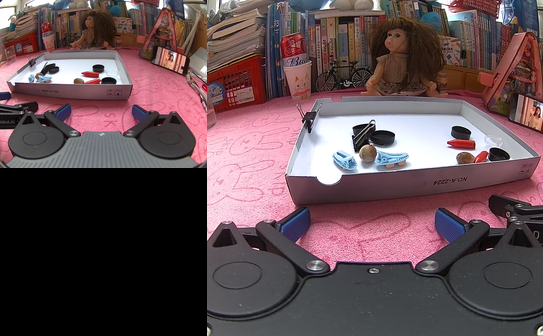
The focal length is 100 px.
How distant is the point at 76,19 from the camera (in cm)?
48.4

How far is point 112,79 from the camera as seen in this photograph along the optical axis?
21.7 centimetres

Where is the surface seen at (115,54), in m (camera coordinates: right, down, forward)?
(0.049, -0.102, 0.342)

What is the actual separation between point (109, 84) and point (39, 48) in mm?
617

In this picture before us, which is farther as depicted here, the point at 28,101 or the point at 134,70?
the point at 134,70

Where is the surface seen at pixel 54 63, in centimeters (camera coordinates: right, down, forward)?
(-15.9, -6.2, 28.7)

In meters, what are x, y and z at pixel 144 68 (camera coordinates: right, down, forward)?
(0.144, -0.047, 0.301)

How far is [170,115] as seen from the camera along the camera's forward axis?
69mm

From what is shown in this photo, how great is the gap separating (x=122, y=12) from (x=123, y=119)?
595mm

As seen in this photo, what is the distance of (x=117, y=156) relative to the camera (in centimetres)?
3.5

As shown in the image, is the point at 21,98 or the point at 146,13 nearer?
the point at 21,98

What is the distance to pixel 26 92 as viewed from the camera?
6.58 inches

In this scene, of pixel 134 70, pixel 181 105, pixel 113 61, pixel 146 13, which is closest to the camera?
pixel 181 105

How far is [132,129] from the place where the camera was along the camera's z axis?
5.9cm

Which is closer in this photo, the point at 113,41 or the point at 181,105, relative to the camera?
the point at 181,105

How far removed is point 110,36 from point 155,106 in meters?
0.379

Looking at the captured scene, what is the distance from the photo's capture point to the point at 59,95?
0.168 m

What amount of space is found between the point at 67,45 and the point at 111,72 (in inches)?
16.09

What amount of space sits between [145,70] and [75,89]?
0.235m

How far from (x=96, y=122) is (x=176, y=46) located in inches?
15.53

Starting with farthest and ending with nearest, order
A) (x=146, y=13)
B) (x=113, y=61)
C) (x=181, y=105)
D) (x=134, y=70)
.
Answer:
(x=146, y=13), (x=113, y=61), (x=134, y=70), (x=181, y=105)

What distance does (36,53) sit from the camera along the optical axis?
19.12 inches

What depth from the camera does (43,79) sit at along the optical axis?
208 millimetres
